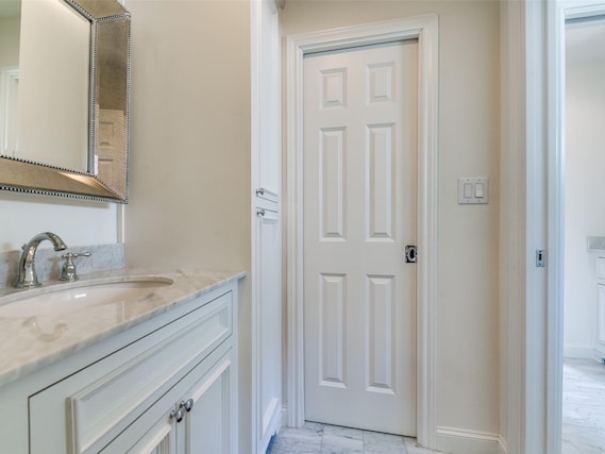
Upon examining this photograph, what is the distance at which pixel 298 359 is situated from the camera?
1461 mm

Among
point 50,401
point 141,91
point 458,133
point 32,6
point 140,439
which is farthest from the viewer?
point 458,133

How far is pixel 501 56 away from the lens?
128cm

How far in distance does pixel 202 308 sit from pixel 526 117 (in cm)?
138

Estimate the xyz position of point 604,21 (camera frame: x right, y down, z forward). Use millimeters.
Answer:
(1260, -856, 1211)

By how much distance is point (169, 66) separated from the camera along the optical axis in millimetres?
1089

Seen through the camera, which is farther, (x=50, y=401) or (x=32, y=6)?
(x=32, y=6)

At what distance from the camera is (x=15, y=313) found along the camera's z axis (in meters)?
0.67

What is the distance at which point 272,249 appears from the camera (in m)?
1.32

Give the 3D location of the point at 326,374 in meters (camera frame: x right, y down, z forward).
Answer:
(0.13, 0.76, 1.48)

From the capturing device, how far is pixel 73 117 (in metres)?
0.95

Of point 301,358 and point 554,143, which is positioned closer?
point 554,143

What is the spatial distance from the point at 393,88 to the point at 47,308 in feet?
5.18

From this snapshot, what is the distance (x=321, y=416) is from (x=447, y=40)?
1.92 metres

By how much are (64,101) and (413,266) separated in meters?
1.51

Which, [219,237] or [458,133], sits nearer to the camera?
[219,237]

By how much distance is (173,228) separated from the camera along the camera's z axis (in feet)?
3.55

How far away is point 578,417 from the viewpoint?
5.08ft

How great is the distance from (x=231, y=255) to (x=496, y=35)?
59.3 inches

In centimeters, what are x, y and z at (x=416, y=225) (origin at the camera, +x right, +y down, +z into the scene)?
(54, -1, 137)

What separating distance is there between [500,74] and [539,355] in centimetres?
119

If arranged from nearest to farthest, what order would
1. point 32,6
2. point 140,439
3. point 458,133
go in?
point 140,439, point 32,6, point 458,133

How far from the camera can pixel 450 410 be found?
132 cm
